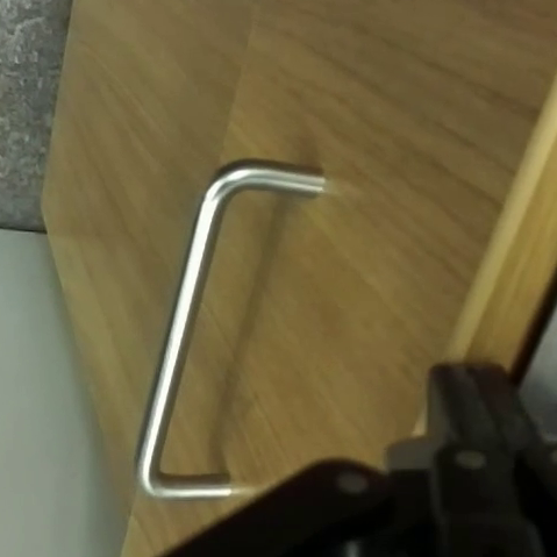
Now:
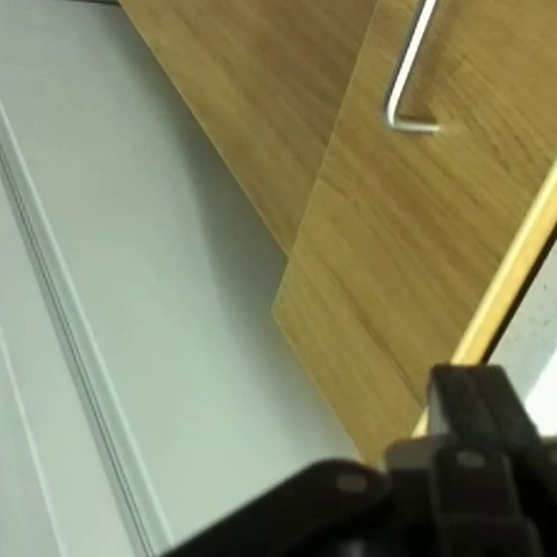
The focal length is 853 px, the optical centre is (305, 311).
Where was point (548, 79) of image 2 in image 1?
hidden
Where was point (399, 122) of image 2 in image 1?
[160, 487]
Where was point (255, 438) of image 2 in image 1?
out of view
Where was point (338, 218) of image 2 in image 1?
out of view
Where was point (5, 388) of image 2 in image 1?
out of view
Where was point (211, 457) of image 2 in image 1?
out of view
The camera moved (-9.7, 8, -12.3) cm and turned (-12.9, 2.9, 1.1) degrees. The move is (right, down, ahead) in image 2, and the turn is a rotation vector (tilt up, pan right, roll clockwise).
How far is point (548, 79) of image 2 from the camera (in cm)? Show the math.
Same point in image 1: hidden, so can't triangulate
Depth by eye: about 33.2 cm
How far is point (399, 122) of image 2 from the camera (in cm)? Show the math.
Same point in image 1: (160, 487)
Lens distortion: small
Corrected for the turn = (160, 487) rotated by (12.9, -2.9, -1.1) degrees = (120, 296)
Shift in x = 120 - 399 = -279 px
Pixels from centre = 120 - 305 = -185 px
Depth = (focal length * move right - pixels from centre * move ahead) / shift = (853 * (-9.7) - (-185) * (-12.3)) / (-279) = (-8274.1 - 2275.5) / (-279) = -10549.6 / (-279) = 37.8 cm
